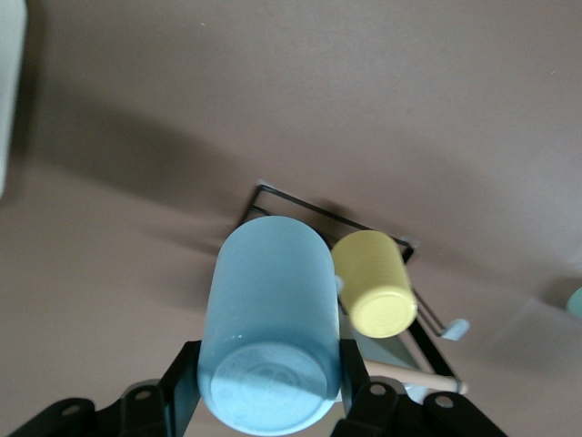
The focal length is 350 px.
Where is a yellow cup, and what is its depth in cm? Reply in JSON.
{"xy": [376, 296], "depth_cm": 30.4}
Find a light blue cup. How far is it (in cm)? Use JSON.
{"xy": [269, 372], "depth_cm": 12.7}
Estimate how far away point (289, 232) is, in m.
0.185
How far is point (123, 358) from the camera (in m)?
0.473
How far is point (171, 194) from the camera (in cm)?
37.7
